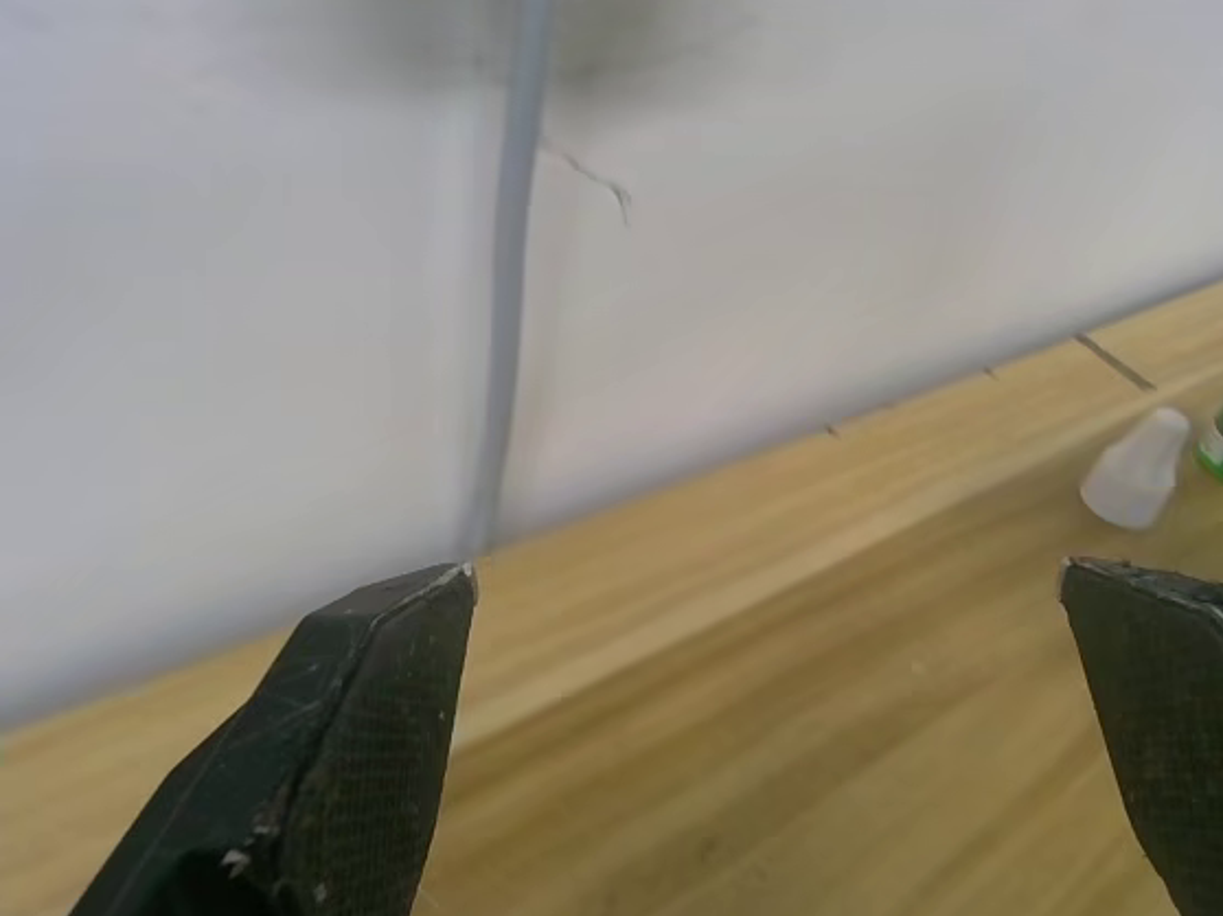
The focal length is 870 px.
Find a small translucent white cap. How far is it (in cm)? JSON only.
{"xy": [1136, 467], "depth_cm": 30.1}
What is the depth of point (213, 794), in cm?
6.0
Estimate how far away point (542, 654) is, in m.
0.228
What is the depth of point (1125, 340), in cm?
41.2
